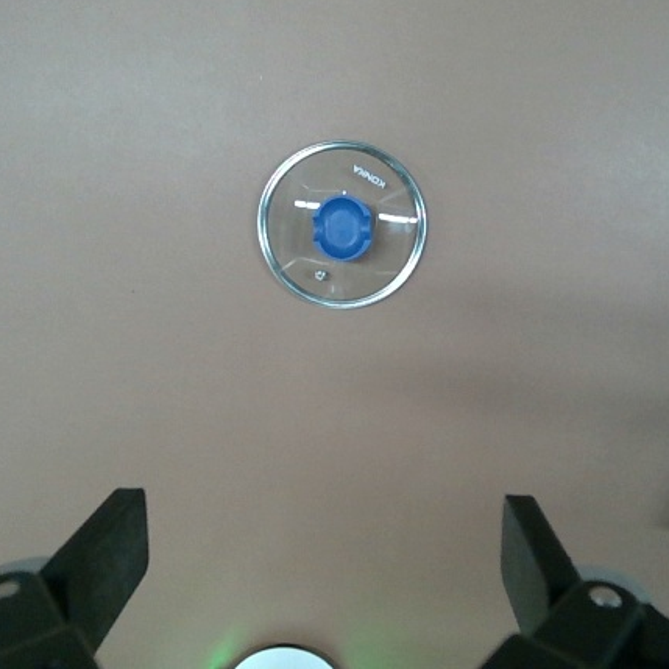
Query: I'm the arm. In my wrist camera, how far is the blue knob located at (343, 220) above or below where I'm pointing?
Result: up 102 millimetres
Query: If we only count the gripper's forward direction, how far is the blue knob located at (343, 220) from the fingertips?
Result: 417 millimetres
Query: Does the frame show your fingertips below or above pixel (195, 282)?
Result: below
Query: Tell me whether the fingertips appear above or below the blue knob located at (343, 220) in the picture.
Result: below
